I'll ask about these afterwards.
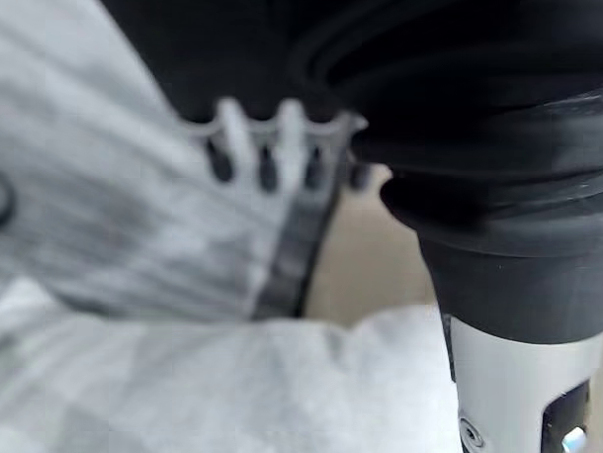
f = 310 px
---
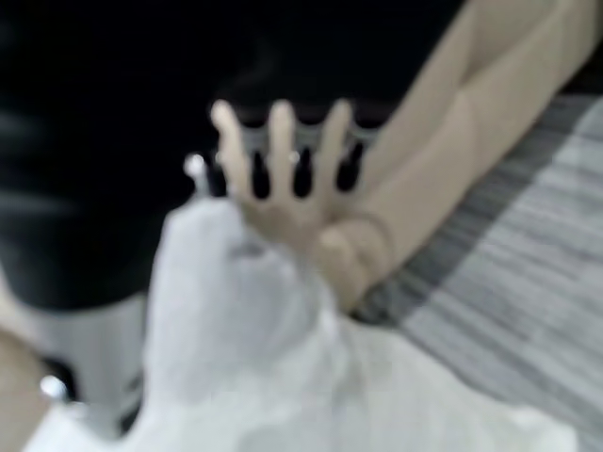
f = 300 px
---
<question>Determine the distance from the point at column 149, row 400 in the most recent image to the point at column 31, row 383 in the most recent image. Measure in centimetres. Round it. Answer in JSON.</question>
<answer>{"result_cm": 14}</answer>
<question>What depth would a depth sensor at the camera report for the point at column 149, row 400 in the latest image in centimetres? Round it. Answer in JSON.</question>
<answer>{"result_cm": 11}</answer>
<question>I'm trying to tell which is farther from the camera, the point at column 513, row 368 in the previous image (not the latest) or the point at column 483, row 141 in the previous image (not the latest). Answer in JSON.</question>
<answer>{"result": "point at column 513, row 368 in the previous image (not the latest)"}</answer>
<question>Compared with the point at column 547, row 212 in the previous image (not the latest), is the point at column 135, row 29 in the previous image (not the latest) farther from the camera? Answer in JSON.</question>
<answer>{"result": true}</answer>
